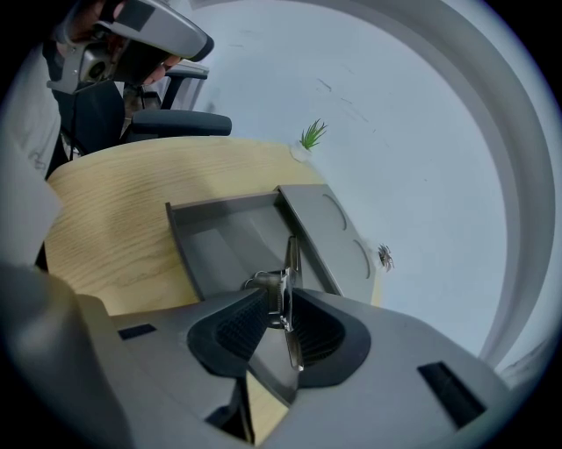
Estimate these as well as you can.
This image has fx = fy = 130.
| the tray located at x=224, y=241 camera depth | 135 millimeters |
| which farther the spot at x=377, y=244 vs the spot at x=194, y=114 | the spot at x=377, y=244 |
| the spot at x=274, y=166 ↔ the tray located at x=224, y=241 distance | 221 millimeters |
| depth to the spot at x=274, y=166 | 290 millimeters |
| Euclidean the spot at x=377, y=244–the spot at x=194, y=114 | 700 millimeters |
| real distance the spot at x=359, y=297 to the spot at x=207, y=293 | 214 millimeters |
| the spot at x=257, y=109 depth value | 486 millimeters |
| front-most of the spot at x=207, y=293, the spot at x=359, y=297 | the spot at x=207, y=293 |
